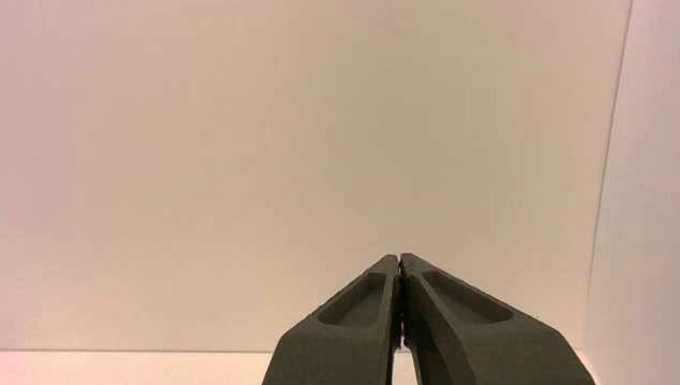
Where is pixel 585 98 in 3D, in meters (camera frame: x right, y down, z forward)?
(0.227, -0.087, 0.403)

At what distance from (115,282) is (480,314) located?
0.503 m

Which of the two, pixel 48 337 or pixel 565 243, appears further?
pixel 48 337

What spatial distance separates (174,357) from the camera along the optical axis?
20.80 inches

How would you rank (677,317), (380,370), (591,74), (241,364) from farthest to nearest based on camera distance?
(241,364)
(591,74)
(677,317)
(380,370)

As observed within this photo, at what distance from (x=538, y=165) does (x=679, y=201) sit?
124 mm

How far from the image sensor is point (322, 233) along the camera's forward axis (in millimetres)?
469

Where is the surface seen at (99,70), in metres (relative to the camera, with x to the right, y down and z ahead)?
(-0.220, -0.113, 0.436)

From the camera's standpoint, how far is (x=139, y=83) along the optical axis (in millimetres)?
436

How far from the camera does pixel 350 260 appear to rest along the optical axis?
0.475 m

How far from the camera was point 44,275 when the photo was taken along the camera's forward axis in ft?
1.691

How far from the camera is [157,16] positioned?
1.361 ft

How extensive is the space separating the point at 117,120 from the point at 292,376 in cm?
43.9

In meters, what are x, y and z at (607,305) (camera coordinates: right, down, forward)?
(0.258, 0.110, 0.420)

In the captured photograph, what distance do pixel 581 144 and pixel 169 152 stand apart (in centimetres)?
39.5

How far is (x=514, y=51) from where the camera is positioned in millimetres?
396

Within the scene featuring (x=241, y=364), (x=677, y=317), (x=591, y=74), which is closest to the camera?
(x=677, y=317)

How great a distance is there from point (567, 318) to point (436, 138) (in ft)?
0.801

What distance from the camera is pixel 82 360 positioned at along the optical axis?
53.5 cm

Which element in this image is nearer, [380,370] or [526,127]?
[380,370]

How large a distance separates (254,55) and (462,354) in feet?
1.264

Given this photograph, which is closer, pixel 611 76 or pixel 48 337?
pixel 611 76

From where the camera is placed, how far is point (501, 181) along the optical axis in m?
0.433
